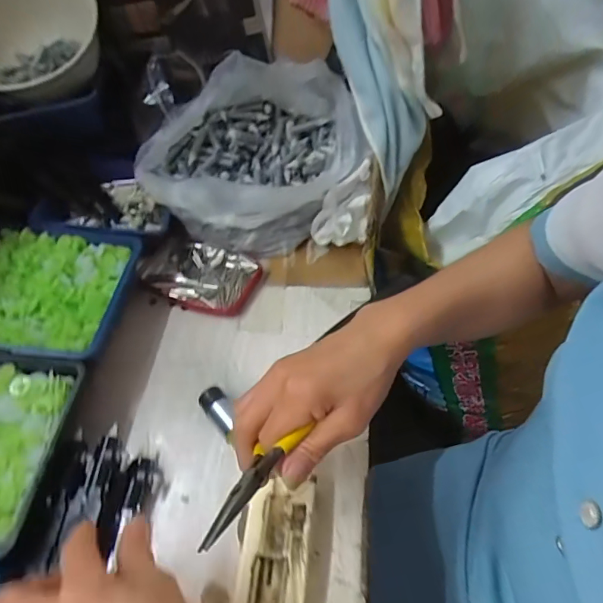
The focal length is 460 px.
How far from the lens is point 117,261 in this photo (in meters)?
0.451

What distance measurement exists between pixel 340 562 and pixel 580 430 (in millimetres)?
182

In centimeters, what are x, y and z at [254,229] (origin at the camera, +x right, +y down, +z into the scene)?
(-4.8, -7.5, 47.4)

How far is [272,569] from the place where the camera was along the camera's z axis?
307 millimetres

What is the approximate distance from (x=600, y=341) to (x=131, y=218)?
44.1cm

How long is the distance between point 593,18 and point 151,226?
57.5cm

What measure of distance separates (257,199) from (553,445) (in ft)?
1.084

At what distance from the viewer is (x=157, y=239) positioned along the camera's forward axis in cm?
49.5

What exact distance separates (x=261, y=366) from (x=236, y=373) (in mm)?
24

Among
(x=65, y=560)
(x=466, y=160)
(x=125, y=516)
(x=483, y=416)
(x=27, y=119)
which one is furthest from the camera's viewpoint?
(x=483, y=416)

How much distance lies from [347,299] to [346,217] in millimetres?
85

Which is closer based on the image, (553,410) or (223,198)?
(553,410)

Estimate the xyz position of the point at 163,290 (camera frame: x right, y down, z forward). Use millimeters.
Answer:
(-145, -12, 481)

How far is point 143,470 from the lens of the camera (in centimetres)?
35.4

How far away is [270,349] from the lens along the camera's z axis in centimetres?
43.9

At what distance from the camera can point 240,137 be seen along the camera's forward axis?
534 mm

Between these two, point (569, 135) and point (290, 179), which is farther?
point (290, 179)

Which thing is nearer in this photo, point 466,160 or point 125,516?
point 125,516

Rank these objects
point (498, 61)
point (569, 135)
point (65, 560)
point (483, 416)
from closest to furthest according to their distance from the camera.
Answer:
point (65, 560) < point (569, 135) < point (498, 61) < point (483, 416)

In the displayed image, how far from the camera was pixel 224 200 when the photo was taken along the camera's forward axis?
452 mm

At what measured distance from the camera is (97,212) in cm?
50.0

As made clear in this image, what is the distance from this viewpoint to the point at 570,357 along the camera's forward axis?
24.6 cm

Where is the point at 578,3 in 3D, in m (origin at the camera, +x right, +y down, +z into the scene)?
(0.328, -0.353, 0.544)
